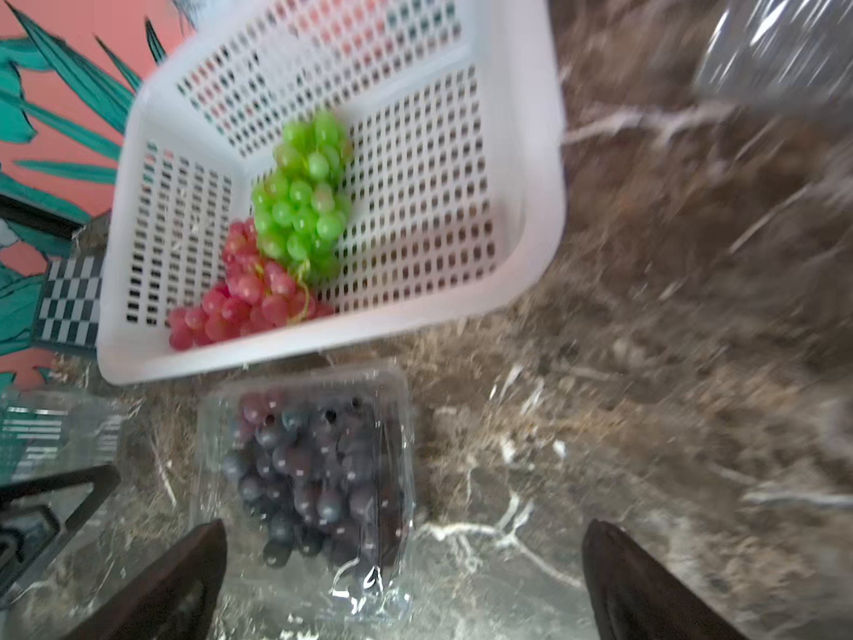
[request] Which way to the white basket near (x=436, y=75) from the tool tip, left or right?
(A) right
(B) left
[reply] A
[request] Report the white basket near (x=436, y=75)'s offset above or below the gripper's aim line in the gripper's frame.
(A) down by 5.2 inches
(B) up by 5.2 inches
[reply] B
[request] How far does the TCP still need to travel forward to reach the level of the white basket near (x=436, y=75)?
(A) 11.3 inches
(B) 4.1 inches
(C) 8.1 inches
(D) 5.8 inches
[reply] A
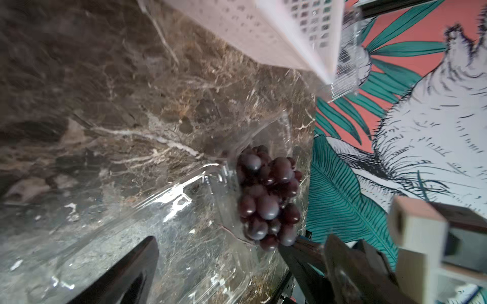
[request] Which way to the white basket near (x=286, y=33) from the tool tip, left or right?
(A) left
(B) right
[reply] B
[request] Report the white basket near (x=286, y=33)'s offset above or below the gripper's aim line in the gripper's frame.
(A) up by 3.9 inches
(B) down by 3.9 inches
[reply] A
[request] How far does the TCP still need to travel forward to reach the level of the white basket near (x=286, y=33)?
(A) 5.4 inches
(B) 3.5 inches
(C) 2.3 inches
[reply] C
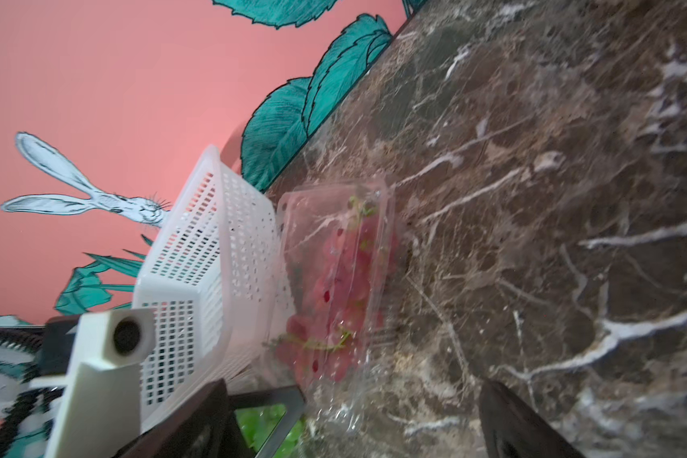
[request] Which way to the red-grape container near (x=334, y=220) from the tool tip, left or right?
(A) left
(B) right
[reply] A
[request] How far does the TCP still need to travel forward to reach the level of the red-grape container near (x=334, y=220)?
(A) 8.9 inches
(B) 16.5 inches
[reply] A
